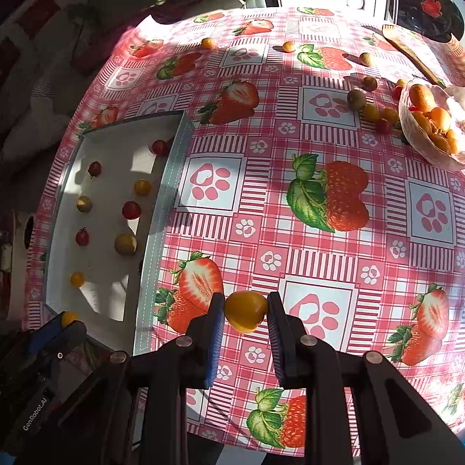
Question: Depth estimate for the yellow fruit at [245, 307], please.
Answer: 114 millimetres

Question: What's the minimum gripper opening that fits around the yellow fruit at [245, 307]?
Answer: 23 millimetres

